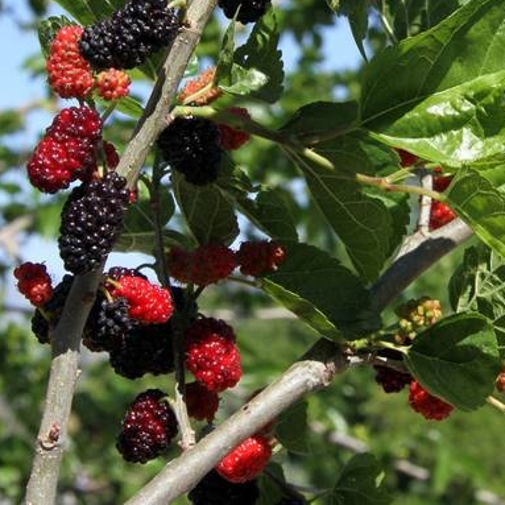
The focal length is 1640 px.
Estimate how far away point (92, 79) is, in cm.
38.9
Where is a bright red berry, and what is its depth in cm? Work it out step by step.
Location: (69, 65)
Edge pixels: (62, 27), (73, 96)
Apparent size = sqrt((73 - 62)^2 + (96 - 27)^2) = 70 px
True size ≈ 1.7 cm
Distance = focal length * true size / apparent size = 1640 * 1.7 / 70 = 39.8 cm
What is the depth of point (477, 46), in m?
0.396
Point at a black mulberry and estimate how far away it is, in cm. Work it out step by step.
Location: (92, 222)
Edge pixels: (71, 272), (114, 173)
Apparent size = sqrt((114 - 71)^2 + (272 - 173)^2) = 108 px
True size ≈ 2.4 cm
Distance = focal length * true size / apparent size = 1640 * 2.4 / 108 = 36.4 cm
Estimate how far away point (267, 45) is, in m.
0.429
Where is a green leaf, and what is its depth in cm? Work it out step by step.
Location: (356, 202)
Edge pixels: (335, 140), (381, 268)
Apparent size = sqrt((381 - 335)^2 + (268 - 140)^2) = 136 px
True size ≈ 3.6 cm
Distance = focal length * true size / apparent size = 1640 * 3.6 / 136 = 43.4 cm
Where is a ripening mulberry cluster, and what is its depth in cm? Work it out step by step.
Location: (129, 33)
Edge pixels: (85, 57), (174, 11)
Apparent size = sqrt((174 - 85)^2 + (57 - 11)^2) = 100 px
True size ≈ 2.3 cm
Distance = focal length * true size / apparent size = 1640 * 2.3 / 100 = 37.7 cm
